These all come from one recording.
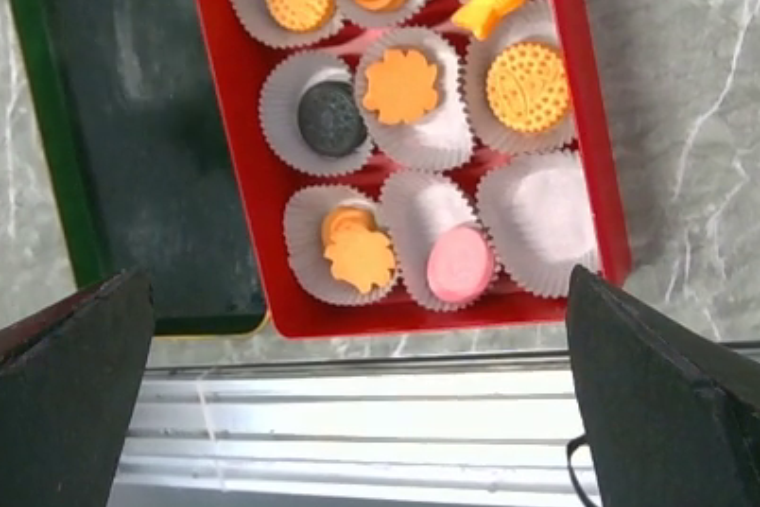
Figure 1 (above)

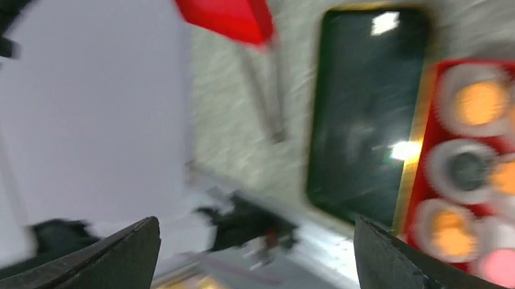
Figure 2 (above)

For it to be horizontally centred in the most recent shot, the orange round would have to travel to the left.
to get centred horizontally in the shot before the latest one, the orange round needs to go left.
